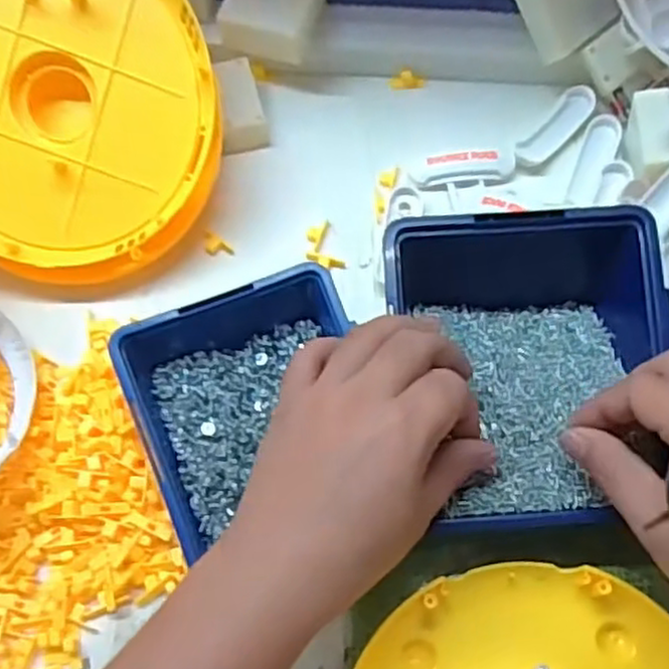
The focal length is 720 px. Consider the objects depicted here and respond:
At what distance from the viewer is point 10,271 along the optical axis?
0.459 m

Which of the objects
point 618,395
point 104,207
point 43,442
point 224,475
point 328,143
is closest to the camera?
point 618,395

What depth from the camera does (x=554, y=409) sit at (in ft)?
1.252

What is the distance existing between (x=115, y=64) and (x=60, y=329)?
156mm

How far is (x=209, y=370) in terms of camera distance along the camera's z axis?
0.409 meters

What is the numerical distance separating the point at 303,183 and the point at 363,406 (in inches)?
9.45

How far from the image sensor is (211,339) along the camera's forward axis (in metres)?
0.421

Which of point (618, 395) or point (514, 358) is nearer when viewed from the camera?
point (618, 395)

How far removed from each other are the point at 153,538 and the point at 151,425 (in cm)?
6.4

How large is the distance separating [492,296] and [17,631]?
32.8 centimetres

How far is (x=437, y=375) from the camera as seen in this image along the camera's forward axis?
1.079 ft

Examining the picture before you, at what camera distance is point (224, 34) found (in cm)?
51.9

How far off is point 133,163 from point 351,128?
14.8cm

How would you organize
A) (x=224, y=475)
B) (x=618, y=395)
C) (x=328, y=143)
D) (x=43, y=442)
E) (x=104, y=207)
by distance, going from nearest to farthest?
(x=618, y=395)
(x=224, y=475)
(x=43, y=442)
(x=104, y=207)
(x=328, y=143)

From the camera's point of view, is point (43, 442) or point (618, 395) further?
point (43, 442)

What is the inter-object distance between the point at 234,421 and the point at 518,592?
176 millimetres

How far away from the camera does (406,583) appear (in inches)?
14.41

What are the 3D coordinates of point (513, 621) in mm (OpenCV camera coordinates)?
(92, 147, 343)

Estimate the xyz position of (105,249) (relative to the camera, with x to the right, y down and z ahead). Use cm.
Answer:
(-13.8, -4.6, 46.9)

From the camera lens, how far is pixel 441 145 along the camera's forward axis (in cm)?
51.7

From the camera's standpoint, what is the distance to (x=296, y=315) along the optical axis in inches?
16.61

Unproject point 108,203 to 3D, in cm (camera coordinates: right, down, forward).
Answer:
(-13.4, -7.2, 46.7)

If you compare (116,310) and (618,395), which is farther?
(116,310)
